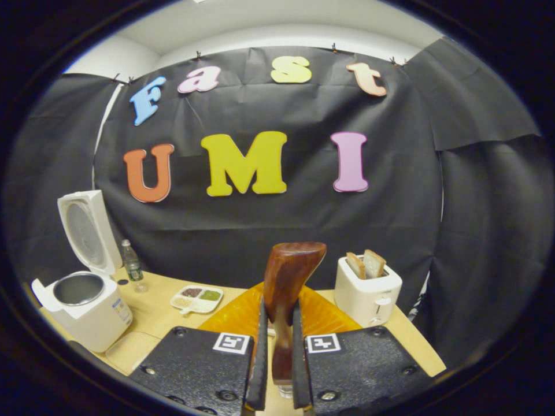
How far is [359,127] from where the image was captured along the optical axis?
72.0 centimetres

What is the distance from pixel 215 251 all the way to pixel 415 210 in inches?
38.59

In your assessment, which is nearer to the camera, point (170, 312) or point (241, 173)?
point (170, 312)

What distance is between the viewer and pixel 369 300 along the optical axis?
321mm

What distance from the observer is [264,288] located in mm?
103

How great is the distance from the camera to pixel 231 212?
0.794m

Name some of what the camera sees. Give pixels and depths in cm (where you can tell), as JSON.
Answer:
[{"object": "small bottle", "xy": [132, 267], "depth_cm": 46.6}, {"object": "white toaster", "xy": [367, 289], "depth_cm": 32.8}, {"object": "divided dish", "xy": [196, 298], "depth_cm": 50.1}, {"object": "cooker", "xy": [84, 303]}, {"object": "wooden spoon", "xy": [287, 277], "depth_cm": 9.3}]

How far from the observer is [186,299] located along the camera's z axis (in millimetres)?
488

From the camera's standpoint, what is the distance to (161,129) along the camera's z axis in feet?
2.329

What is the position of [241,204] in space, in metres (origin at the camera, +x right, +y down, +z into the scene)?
(-0.153, -0.016, 0.791)

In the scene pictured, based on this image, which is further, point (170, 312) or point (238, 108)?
point (238, 108)

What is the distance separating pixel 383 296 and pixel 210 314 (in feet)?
1.535

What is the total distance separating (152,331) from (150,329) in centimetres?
1.6

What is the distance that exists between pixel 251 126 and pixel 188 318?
33.29 inches

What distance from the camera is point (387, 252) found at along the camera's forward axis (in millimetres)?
750

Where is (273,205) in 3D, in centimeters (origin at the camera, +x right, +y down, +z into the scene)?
(-1.8, -1.3, 78.9)

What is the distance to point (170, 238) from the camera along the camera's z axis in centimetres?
79.2
